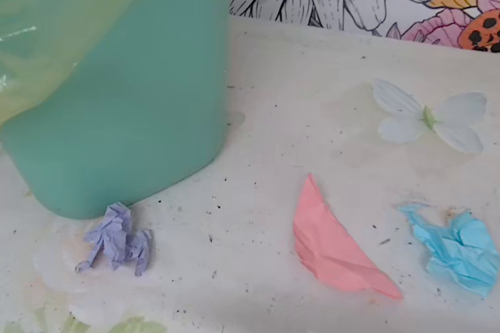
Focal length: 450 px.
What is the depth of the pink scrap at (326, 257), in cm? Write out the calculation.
True size ≈ 4.4 cm
Endpoints: (309, 271), (353, 238)
Apparent size = √((353 - 309)² + (271 - 238)²) = 55 px
Distance = focal length · true size / apparent size = 450 · 4.4 / 55 = 36.0 cm
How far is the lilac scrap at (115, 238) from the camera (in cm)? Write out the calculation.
True size ≈ 5.2 cm
Endpoints: (85, 236), (151, 241)
Apparent size = √((151 - 85)² + (241 - 236)²) = 66 px
Distance = focal length · true size / apparent size = 450 · 5.2 / 66 = 35.5 cm
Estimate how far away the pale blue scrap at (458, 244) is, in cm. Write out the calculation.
True size ≈ 4.5 cm
Endpoints: (429, 258), (488, 231)
Apparent size = √((488 - 429)² + (258 - 231)²) = 65 px
Distance = focal length · true size / apparent size = 450 · 4.5 / 65 = 31.2 cm
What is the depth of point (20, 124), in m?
0.285
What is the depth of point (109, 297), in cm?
33.5
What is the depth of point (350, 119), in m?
0.425
